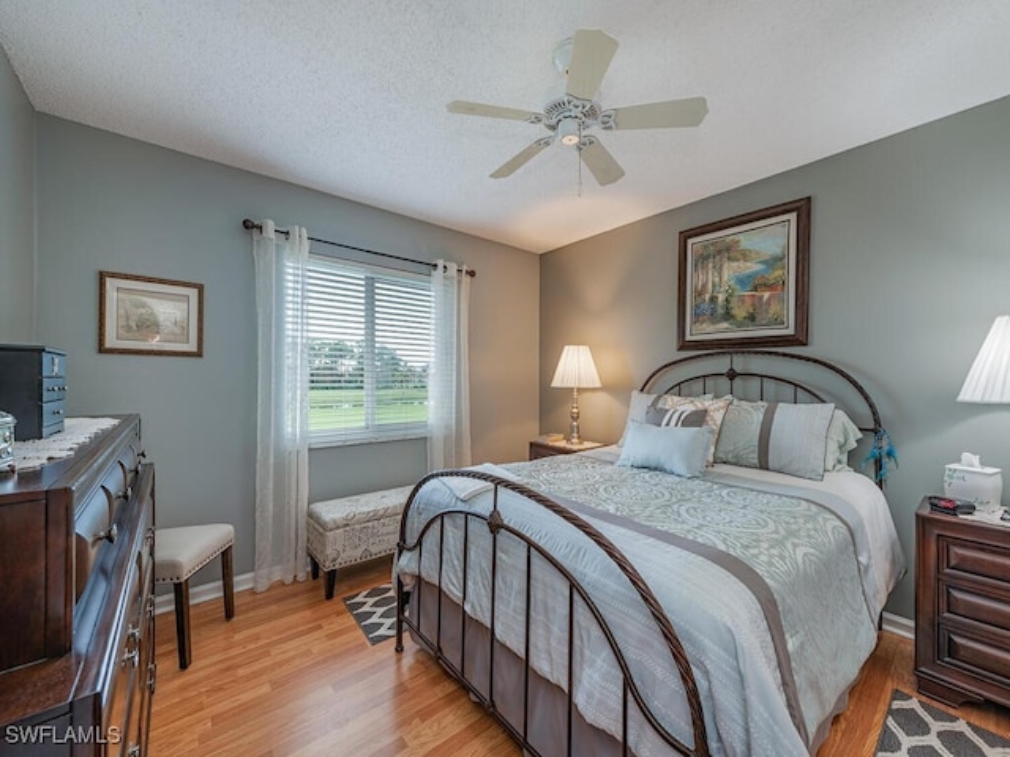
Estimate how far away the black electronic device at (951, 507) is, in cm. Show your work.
Edge pixels: (927, 500), (976, 510)
Physical size ~ 21.0 cm
Size in pixels = sqrt((976 - 927)**2 + (510 - 500)**2) = 50 px
Focal length ~ 430 px
Depth = focal length * physical size / size in pixels = 430 * 21.0 / 50 = 180.6 cm
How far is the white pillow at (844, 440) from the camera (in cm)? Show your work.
Edge pixels: (845, 412), (826, 471)
Physical size ~ 33.6 cm
Size in pixels = sqrt((845 - 826)**2 + (471 - 412)**2) = 62 px
Depth = focal length * physical size / size in pixels = 430 * 33.6 / 62 = 233.0 cm
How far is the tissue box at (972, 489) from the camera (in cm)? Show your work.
Edge pixels: (943, 486), (1002, 486)
Physical size ~ 25.9 cm
Size in pixels = 1002 - 943 = 59 px
Depth = focal length * physical size / size in pixels = 430 * 25.9 / 59 = 188.8 cm
